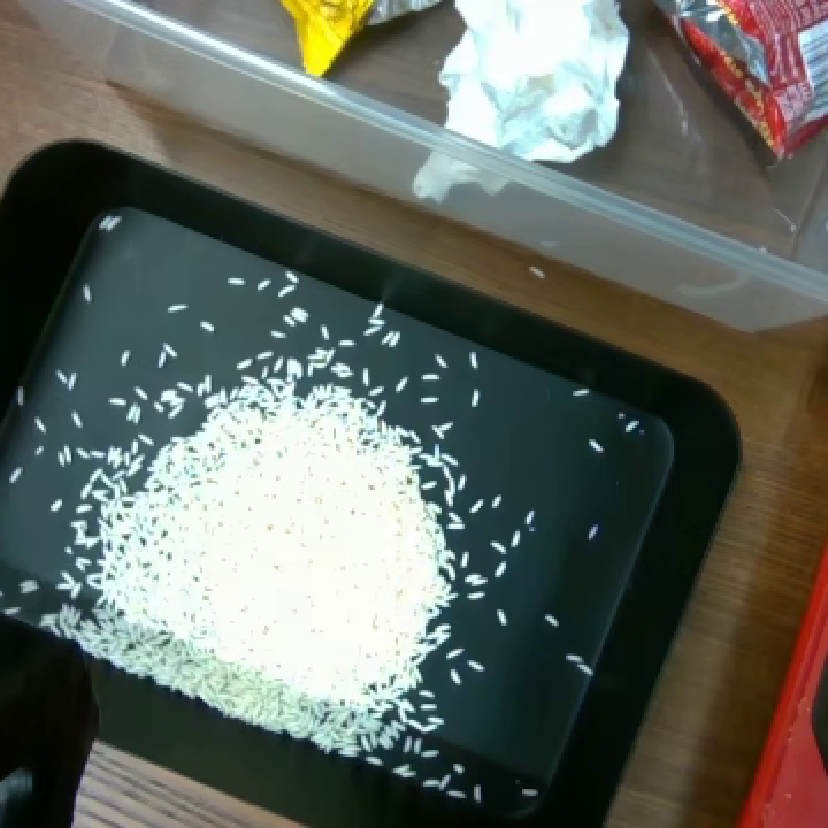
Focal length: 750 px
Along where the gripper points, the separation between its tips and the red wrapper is 0.211m.
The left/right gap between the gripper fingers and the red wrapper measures 0.107m to the right.
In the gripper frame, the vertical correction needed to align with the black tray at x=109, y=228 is 0.011m up.
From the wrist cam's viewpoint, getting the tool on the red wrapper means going up.
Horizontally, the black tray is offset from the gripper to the left.
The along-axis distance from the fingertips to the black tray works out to 0.220m.
